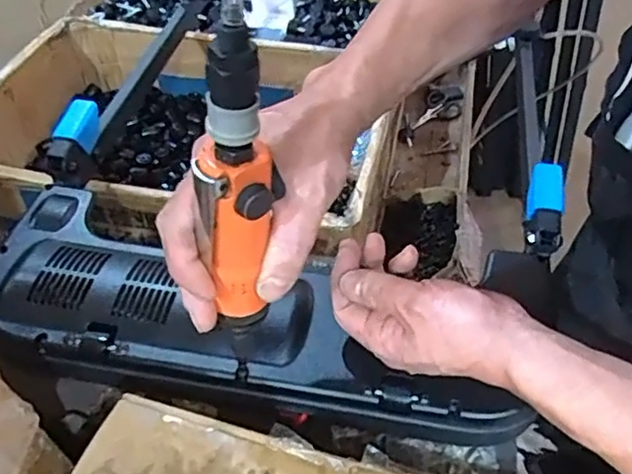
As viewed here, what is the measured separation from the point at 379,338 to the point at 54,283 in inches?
10.68

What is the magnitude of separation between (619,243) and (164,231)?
30.1 cm

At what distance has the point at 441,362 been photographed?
0.405 meters

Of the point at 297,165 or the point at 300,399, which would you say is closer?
the point at 297,165

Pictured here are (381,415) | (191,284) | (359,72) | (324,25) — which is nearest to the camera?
(191,284)

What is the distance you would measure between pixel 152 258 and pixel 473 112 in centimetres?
68.1

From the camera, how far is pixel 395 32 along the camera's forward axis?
15.00 inches

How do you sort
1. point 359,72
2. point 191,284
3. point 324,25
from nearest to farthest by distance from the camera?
point 191,284 → point 359,72 → point 324,25

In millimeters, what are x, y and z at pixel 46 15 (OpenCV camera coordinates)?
(-1146, -945, 2575)

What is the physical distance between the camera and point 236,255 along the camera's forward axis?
13.48 inches

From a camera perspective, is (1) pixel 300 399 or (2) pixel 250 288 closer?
(2) pixel 250 288

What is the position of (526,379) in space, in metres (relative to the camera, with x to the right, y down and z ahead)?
(0.135, 0.092, 0.384)

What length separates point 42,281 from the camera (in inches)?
19.88

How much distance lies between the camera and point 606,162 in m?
0.366

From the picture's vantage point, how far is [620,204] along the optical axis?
37.0cm

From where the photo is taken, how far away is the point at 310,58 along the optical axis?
0.879 metres

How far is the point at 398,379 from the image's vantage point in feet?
1.497

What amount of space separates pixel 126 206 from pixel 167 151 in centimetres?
26.2

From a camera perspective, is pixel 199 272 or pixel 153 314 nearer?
pixel 199 272

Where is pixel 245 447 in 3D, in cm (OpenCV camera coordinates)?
(-4.6, 13.8, 40.3)

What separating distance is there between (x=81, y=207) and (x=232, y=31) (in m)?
0.374

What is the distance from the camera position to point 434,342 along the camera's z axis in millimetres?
405

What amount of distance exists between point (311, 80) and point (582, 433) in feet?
0.914
